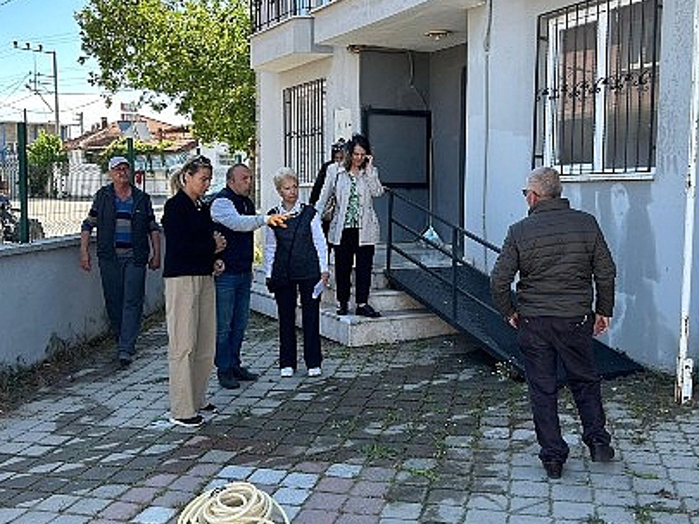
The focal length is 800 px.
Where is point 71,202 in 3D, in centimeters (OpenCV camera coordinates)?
(-283, -61, 834)

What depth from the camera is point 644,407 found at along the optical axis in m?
5.63

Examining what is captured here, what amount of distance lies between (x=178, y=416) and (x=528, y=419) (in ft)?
7.95

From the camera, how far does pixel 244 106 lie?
848 inches

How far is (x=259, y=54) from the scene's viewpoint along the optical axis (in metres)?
12.1

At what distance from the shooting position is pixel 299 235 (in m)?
6.50

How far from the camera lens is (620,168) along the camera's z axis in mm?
6807

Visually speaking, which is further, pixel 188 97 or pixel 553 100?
pixel 188 97

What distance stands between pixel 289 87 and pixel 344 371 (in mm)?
6944

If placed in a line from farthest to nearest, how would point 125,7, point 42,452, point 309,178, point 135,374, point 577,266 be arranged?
point 125,7
point 309,178
point 135,374
point 42,452
point 577,266

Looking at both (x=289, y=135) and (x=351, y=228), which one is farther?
(x=289, y=135)

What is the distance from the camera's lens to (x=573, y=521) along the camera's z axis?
3.90m

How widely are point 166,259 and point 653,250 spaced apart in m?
3.83

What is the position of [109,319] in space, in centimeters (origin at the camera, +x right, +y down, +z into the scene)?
(-240, 58, 817)

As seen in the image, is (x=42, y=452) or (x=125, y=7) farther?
(x=125, y=7)

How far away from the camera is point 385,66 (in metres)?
10.5

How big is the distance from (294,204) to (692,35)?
133 inches

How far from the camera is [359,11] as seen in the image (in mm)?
9410

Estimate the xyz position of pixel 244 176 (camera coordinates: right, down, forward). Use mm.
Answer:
(-821, -670, 6310)

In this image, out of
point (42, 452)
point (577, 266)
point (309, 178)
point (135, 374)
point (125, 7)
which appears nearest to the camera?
point (577, 266)

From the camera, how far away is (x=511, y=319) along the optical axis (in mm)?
4602

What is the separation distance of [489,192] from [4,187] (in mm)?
4801

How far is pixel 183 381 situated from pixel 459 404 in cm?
201
